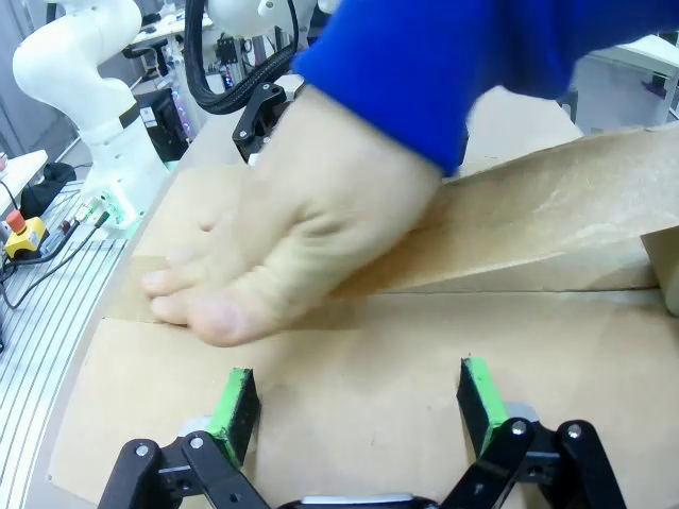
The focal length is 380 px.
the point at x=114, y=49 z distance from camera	46.8 cm
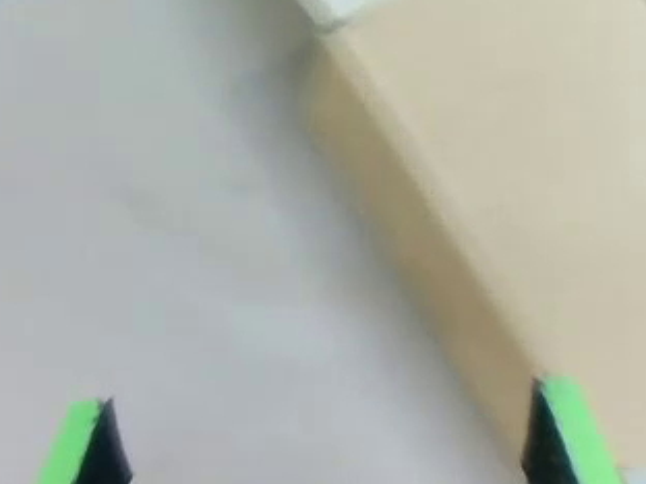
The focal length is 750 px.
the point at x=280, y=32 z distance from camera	43.0 cm
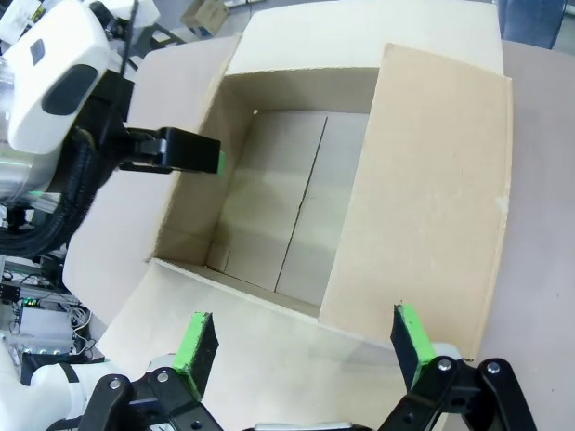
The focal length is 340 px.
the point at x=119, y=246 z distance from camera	56.7 cm
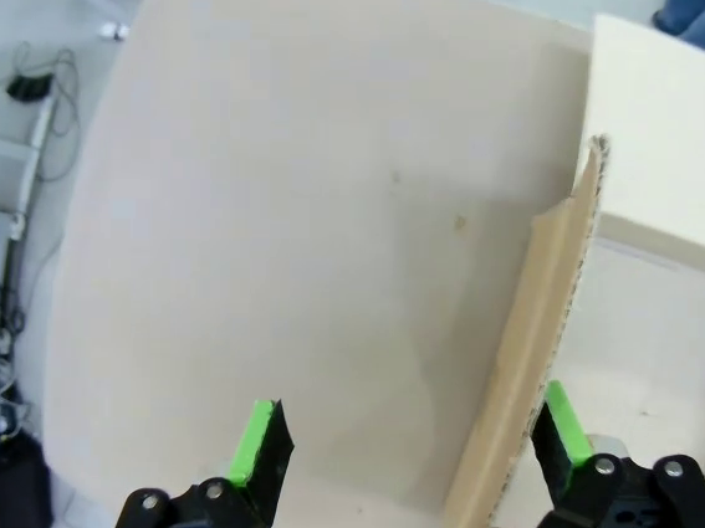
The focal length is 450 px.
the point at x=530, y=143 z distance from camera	31.1 cm
